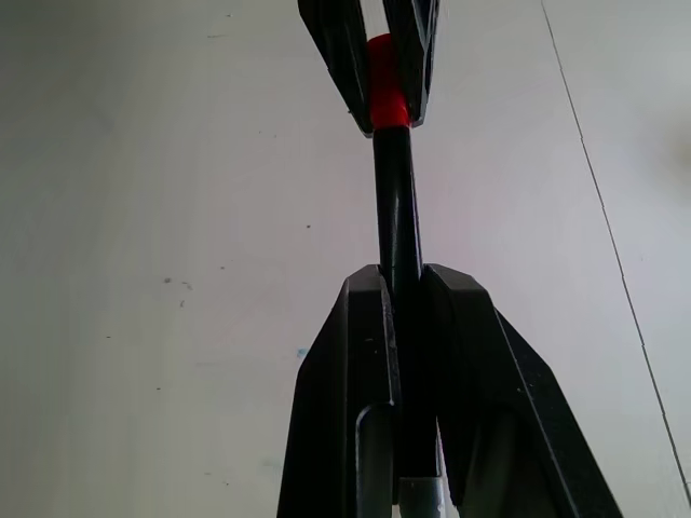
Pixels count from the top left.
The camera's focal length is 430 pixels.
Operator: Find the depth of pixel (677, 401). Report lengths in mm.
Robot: 220 mm
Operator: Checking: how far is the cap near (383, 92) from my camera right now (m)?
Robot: 0.105 m
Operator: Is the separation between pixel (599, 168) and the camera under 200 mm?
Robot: no
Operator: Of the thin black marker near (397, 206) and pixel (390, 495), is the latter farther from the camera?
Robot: no
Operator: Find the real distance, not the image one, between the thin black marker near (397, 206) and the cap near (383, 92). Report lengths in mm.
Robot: 29 mm
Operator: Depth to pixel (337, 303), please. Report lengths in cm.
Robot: 7.9 cm
